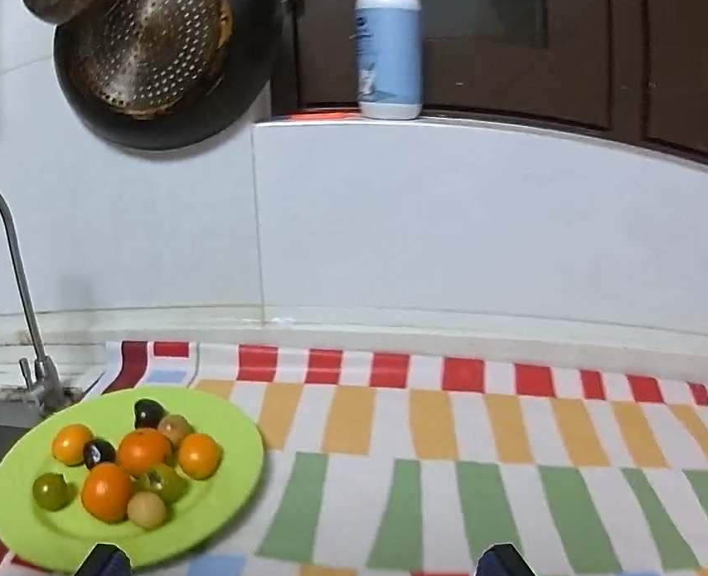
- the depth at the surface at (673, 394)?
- 480 millimetres
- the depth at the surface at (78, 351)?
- 532 millimetres
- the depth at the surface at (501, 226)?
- 485 millimetres
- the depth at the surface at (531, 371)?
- 502 millimetres
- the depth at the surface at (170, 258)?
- 511 millimetres
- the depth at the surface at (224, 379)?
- 499 millimetres
